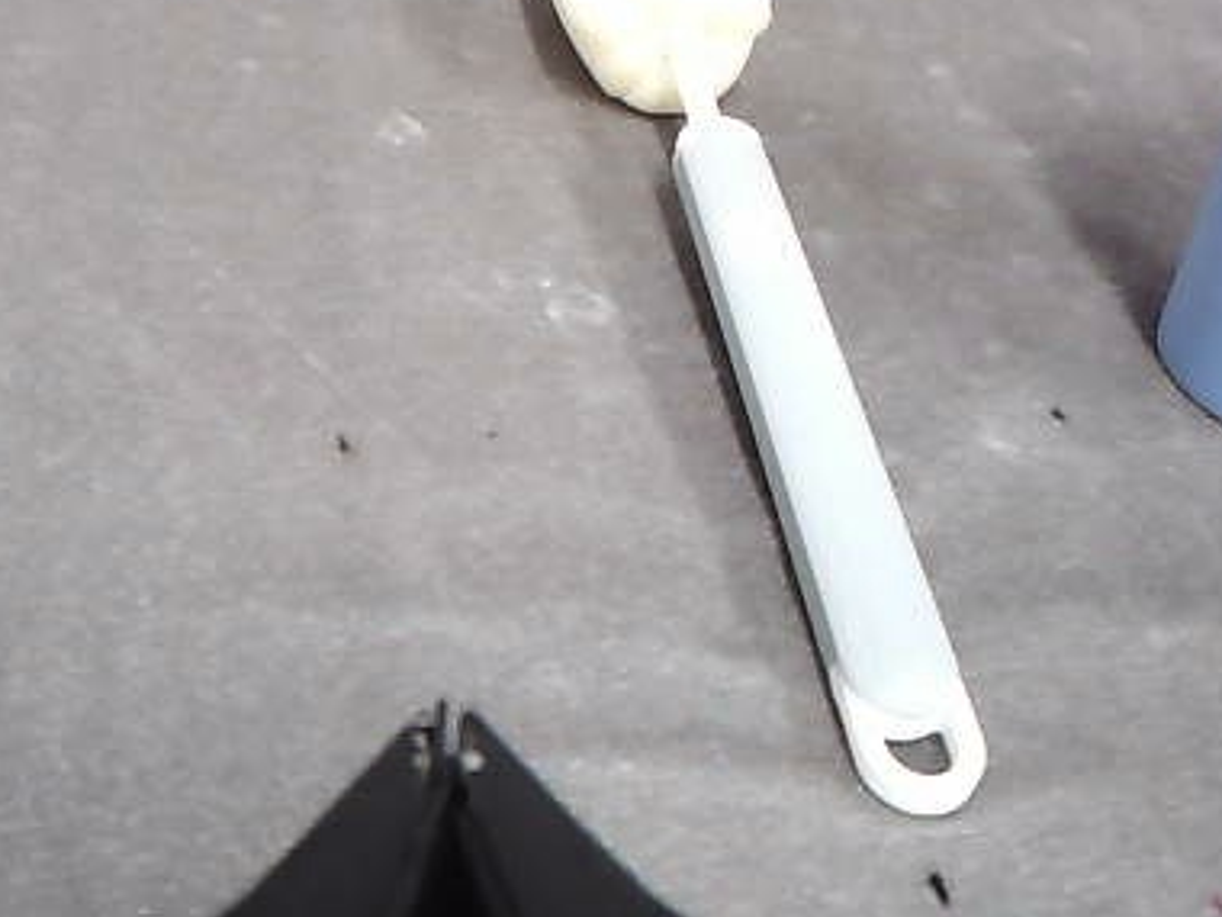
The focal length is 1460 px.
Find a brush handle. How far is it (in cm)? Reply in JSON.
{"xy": [895, 683], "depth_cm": 23.0}
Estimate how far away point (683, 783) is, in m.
0.219
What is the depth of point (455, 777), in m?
0.115
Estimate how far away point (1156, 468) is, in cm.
28.5
